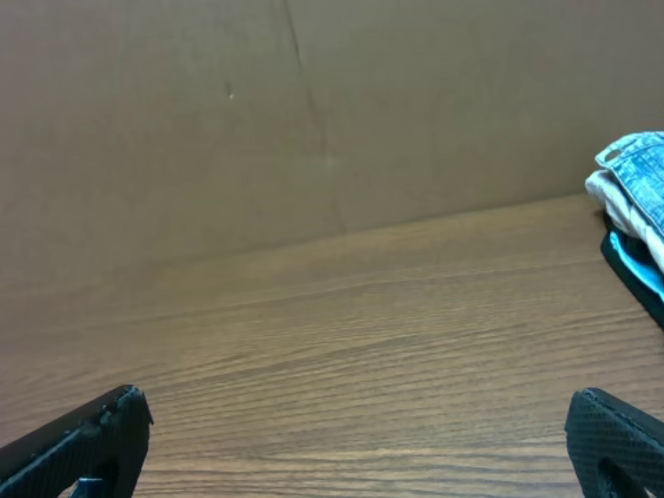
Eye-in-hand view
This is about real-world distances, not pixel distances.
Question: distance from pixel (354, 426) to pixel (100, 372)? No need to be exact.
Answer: 0.31 meters

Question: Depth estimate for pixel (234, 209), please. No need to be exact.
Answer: 0.66 meters

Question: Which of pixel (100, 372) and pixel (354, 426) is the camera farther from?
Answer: Pixel (100, 372)

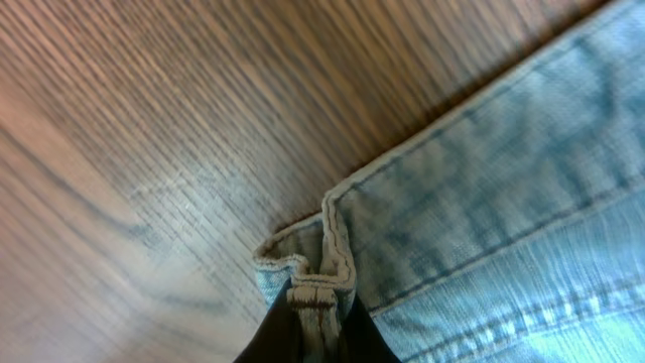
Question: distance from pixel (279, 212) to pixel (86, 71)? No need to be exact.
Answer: 0.08 meters

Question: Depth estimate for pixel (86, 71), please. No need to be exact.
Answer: 0.10 meters

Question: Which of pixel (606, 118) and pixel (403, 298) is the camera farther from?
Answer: Pixel (403, 298)

